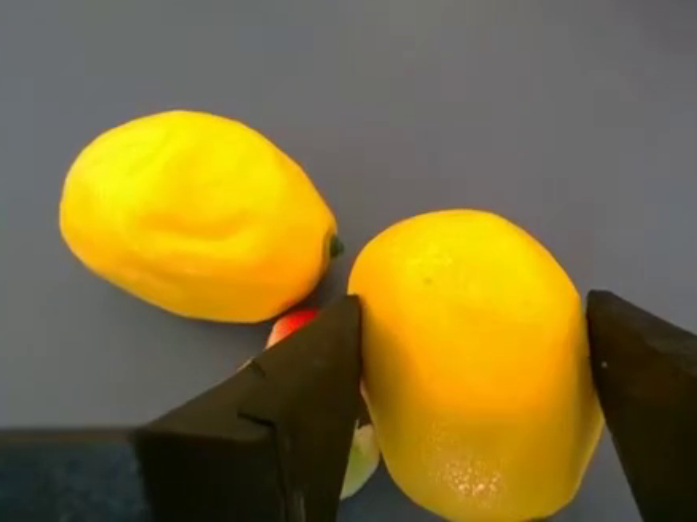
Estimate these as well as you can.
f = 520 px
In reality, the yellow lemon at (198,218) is 0.06 m wide.
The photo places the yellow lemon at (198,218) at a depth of 0.11 m.
